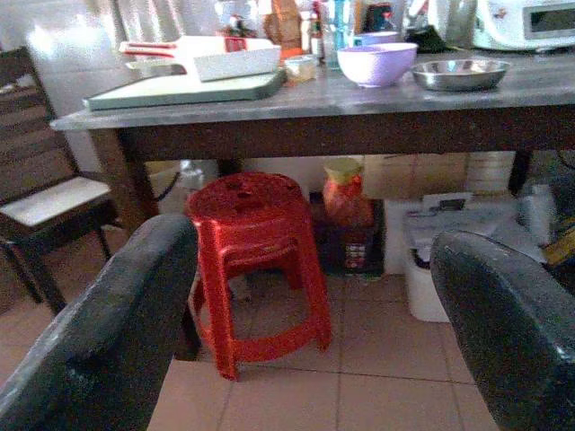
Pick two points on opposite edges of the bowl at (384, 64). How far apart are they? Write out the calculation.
Physical size ≈ 12.4 cm
Edge pixels: (340, 68), (413, 62)
Size in pixels = √((413 − 340)² + (68 − 62)²) = 73 px
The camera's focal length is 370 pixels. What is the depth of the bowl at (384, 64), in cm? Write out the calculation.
Depth = focal length × physical size ÷ size in pixels = 370 × 12.4 ÷ 73 = 62.8 cm
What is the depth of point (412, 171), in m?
1.079
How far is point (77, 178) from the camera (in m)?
1.218
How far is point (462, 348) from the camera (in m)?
0.088
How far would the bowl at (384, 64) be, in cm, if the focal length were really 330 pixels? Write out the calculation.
Depth = focal length × physical size ÷ size in pixels = 330 × 12.4 ÷ 73 = 56.1 cm
